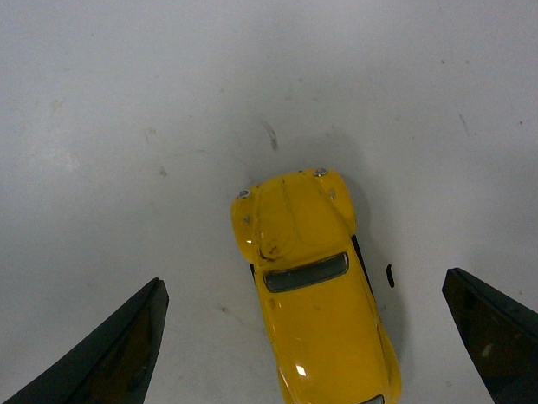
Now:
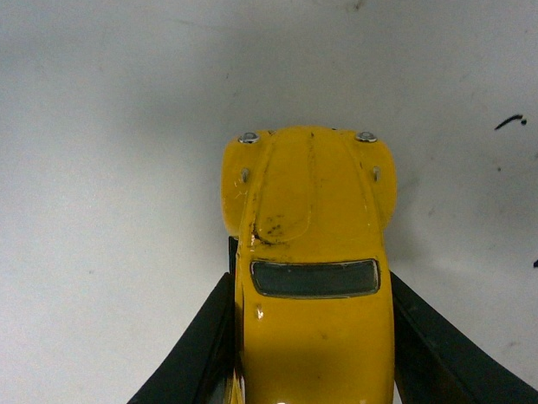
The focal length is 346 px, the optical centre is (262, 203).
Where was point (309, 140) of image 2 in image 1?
moved
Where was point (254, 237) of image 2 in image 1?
moved
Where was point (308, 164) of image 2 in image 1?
moved
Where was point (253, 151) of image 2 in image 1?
moved
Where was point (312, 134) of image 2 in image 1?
moved
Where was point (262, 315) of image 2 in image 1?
moved
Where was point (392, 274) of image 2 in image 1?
on the gripper
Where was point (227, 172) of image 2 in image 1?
moved
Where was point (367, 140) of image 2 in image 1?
moved
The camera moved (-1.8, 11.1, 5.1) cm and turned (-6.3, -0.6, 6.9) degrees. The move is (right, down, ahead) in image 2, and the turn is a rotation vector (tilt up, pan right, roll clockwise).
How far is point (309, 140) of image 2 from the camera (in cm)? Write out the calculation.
Match in image 1: it moved, so can't triangulate
Estimated depth ≈ 8.7 cm
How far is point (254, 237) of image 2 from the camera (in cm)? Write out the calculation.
Match in image 1: it moved, so can't triangulate
Estimated depth ≈ 7.9 cm
